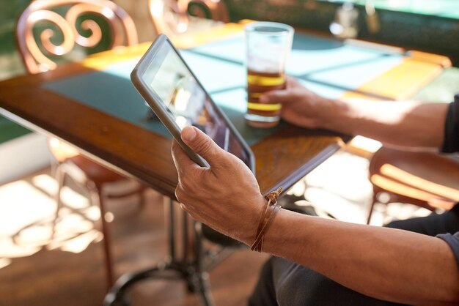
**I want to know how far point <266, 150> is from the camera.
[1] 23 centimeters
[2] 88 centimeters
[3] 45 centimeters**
[2] 88 centimeters

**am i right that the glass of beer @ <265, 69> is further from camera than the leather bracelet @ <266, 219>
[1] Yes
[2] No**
[1] Yes

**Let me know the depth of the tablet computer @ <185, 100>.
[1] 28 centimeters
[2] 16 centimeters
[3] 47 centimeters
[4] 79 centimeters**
[4] 79 centimeters

